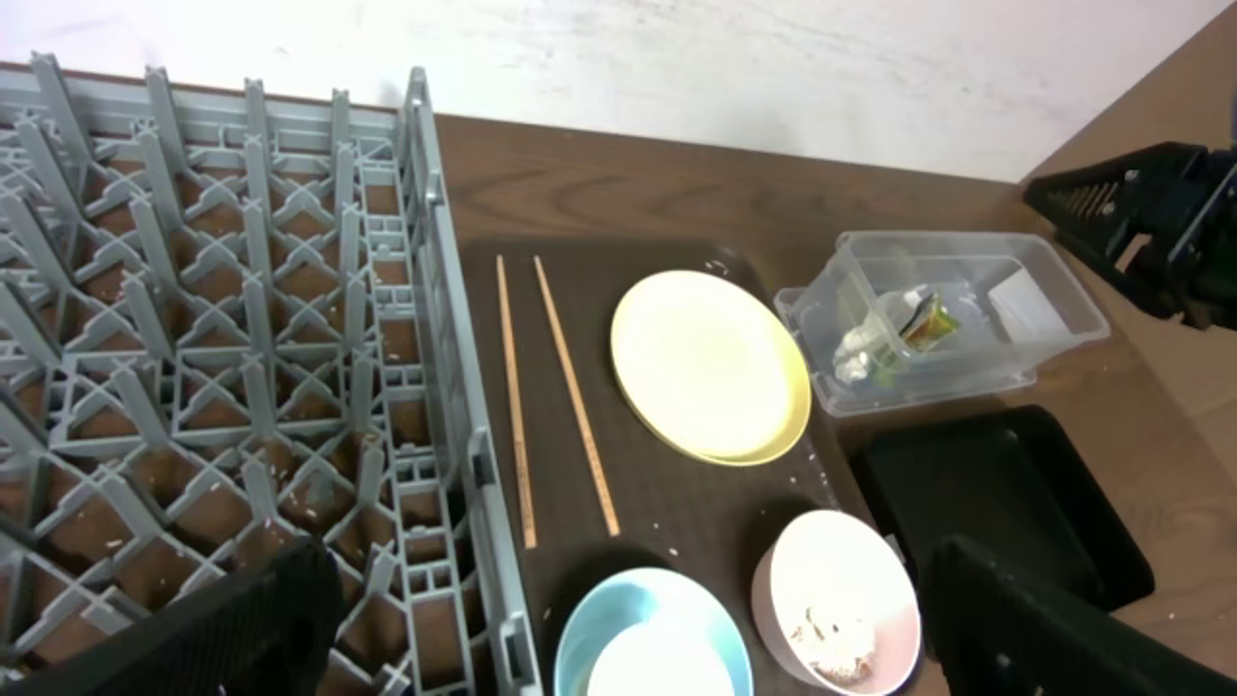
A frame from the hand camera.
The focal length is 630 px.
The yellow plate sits 54.0 cm from the camera.
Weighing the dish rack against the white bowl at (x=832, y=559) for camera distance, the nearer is the dish rack.
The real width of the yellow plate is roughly 18.4 cm.
